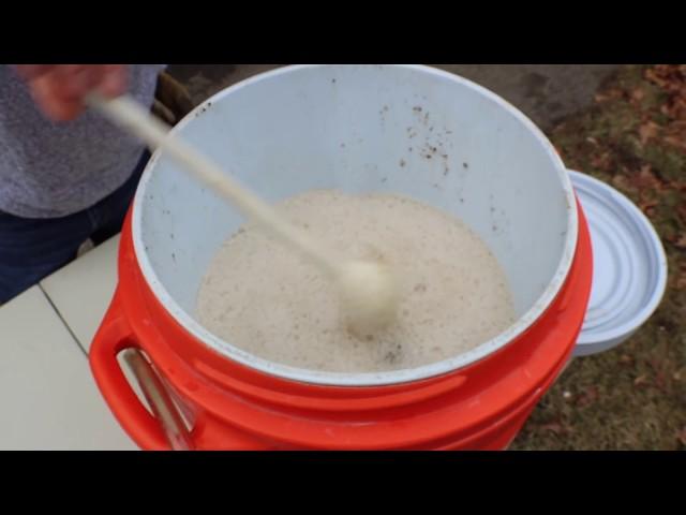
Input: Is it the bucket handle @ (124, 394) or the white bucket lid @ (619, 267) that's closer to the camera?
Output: bucket handle
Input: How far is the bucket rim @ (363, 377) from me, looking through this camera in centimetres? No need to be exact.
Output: 72
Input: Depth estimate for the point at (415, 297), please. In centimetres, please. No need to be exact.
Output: 94
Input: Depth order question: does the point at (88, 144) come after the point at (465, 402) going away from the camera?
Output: Yes
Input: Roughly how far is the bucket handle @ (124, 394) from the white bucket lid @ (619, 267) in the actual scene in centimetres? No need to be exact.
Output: 45
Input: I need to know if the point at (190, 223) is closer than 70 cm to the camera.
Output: No
